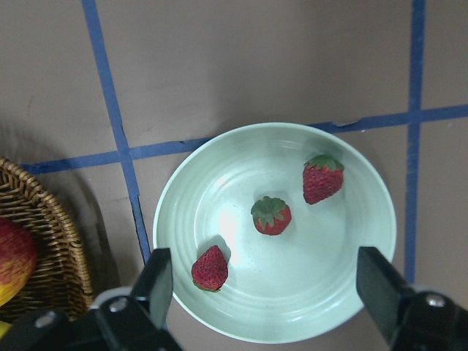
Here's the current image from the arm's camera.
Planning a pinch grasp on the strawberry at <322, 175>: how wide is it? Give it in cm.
2.9 cm
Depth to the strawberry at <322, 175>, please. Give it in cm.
25.3 cm
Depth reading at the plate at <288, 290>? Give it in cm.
31.0 cm
